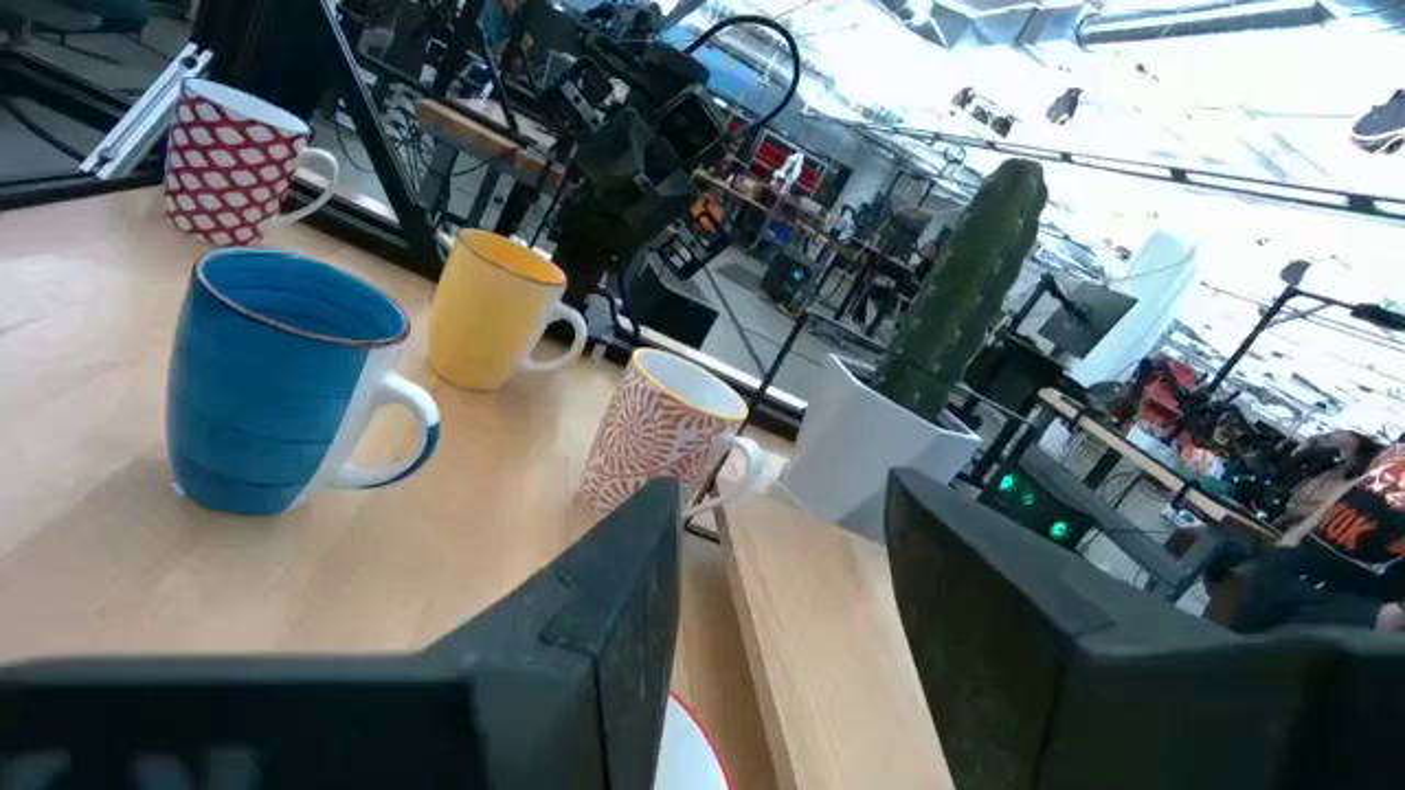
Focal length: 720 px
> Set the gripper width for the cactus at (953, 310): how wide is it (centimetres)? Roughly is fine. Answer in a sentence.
From the image, the width of the cactus at (953, 310) is estimated at 6 centimetres.
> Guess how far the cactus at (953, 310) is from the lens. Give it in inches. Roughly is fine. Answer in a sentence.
The distance between the lens and the cactus at (953, 310) is 22 inches.
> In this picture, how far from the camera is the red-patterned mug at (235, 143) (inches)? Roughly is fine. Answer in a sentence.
The camera sees the red-patterned mug at (235, 143) at a depth of 20 inches.
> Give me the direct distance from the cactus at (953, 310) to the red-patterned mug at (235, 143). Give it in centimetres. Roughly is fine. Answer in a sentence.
As the crow flies, the cactus at (953, 310) to the red-patterned mug at (235, 143) is 55 centimetres.
